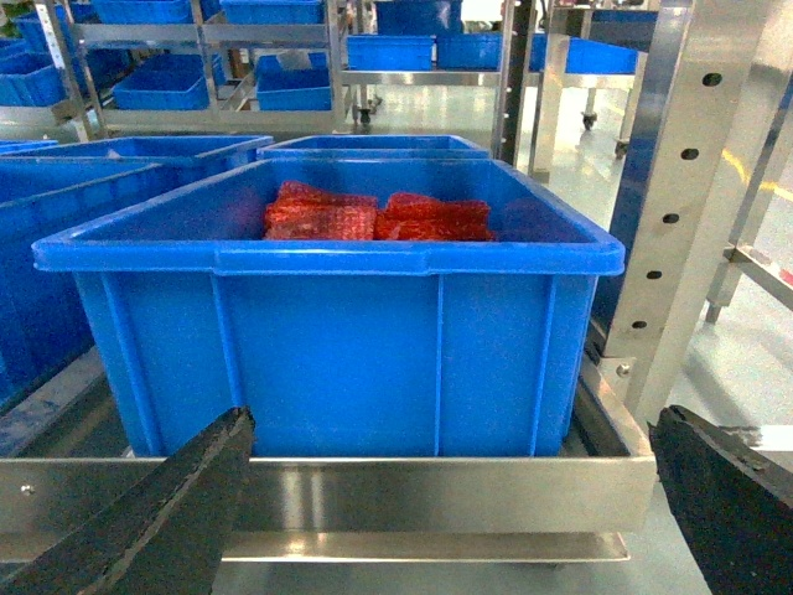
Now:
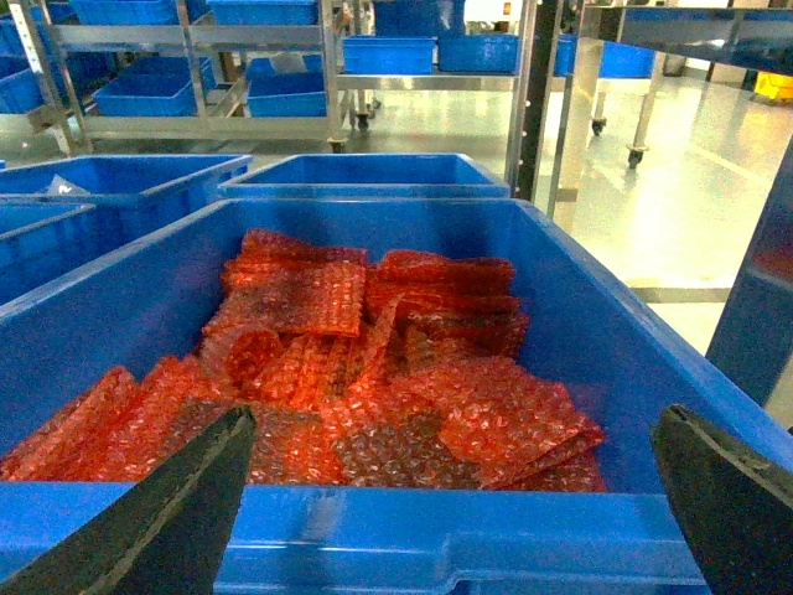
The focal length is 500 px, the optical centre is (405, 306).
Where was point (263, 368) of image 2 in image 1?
hidden
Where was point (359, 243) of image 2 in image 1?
[370, 193]
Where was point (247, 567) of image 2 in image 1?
[334, 264]
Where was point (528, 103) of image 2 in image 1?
[509, 88]
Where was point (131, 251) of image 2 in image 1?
[211, 181]
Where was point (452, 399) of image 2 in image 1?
hidden
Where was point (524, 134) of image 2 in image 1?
[506, 115]
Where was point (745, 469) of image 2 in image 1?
on the gripper
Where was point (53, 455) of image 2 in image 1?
hidden
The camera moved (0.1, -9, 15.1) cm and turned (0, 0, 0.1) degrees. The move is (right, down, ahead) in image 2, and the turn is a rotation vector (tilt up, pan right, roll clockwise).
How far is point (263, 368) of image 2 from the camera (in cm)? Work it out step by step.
Same point in image 1: hidden, so can't triangulate
Estimated depth ≈ 35.7 cm
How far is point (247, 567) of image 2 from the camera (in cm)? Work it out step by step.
Same point in image 1: (334, 264)
Lens distortion: small
Corrected for the turn = (334, 264) rotated by (0, 0, -0.1) degrees = (334, 264)
Disparity in y = 264 - 567 = -303 px
Pixels from centre = 264 - 306 = -42 px
Depth = (focal length * move down - pixels from centre * move ahead) / disparity = (500 * (-9) - (-42) * 15.1) / (-303) = (-4500 - (-634.2)) / (-303) = -3865.8 / (-303) = 12.8 cm
